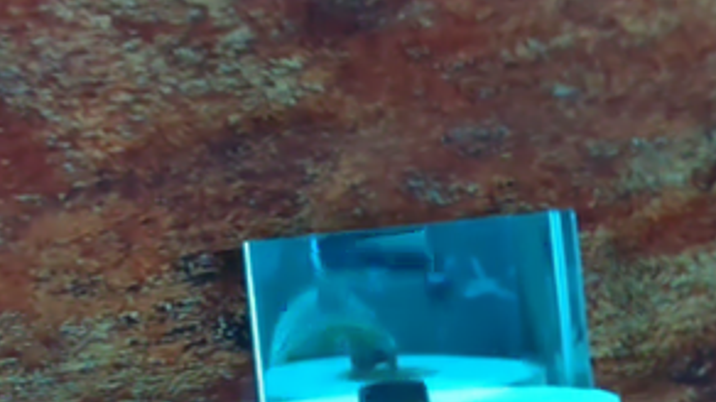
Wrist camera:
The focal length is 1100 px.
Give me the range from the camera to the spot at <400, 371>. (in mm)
334 millimetres
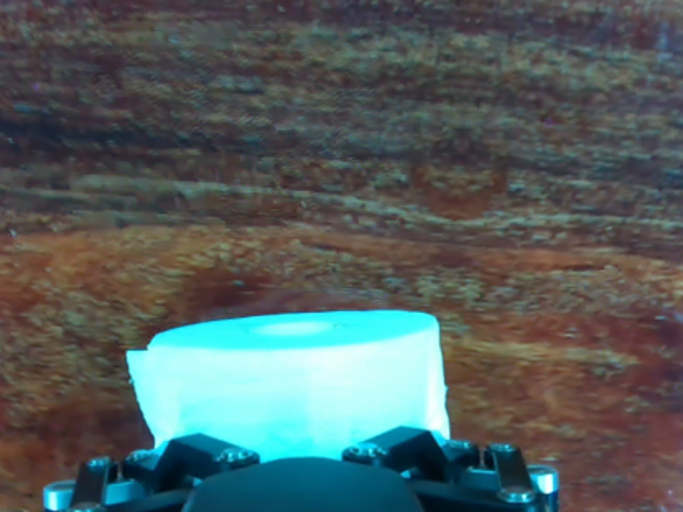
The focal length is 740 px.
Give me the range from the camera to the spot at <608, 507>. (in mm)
380 millimetres
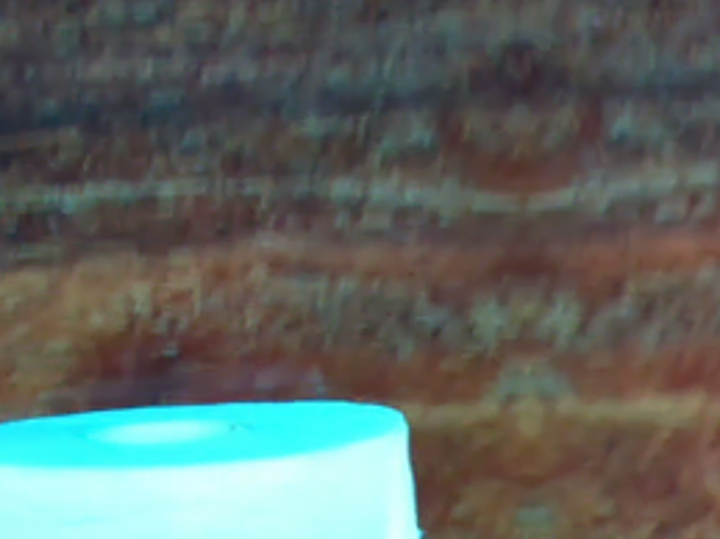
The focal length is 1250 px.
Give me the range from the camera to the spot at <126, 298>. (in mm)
366 millimetres
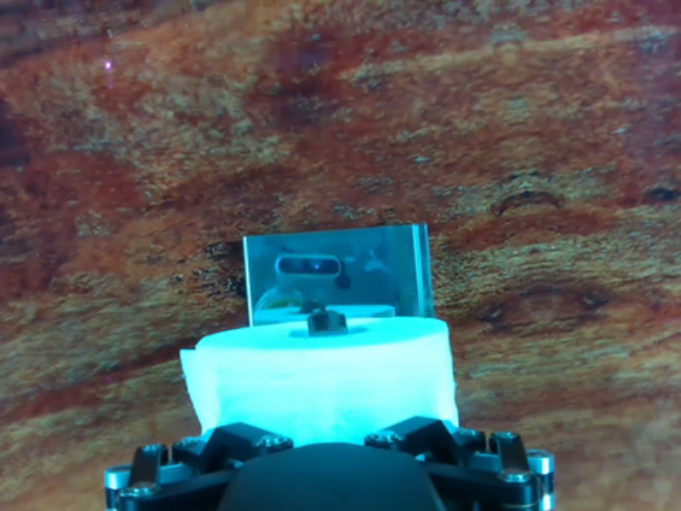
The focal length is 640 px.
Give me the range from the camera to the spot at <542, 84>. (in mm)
363 millimetres
